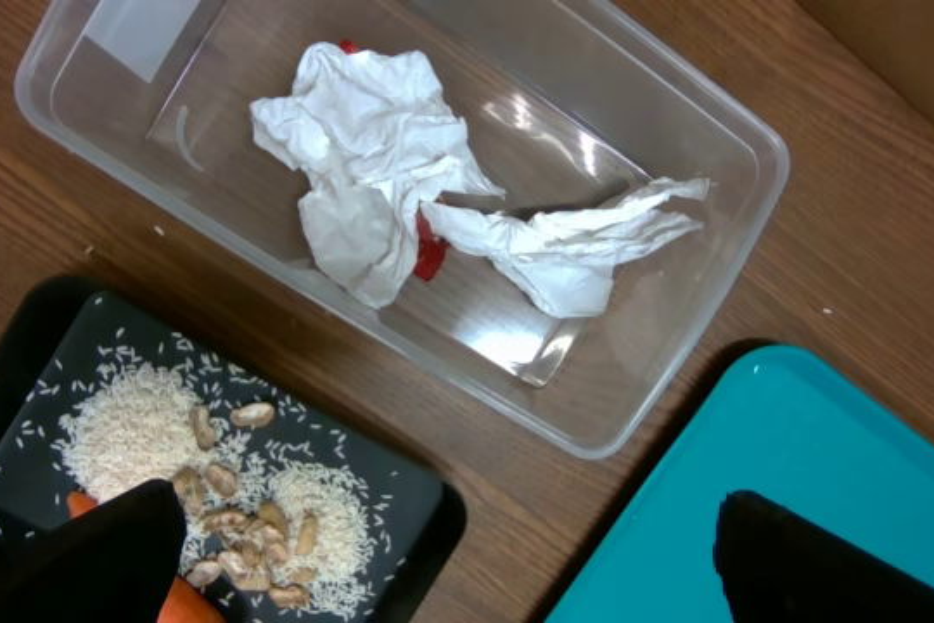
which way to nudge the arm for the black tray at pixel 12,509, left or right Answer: left
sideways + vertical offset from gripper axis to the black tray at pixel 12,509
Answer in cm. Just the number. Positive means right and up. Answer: [-26.2, -17.8]
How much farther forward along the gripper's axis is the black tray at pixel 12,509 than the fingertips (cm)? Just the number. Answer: 17.4
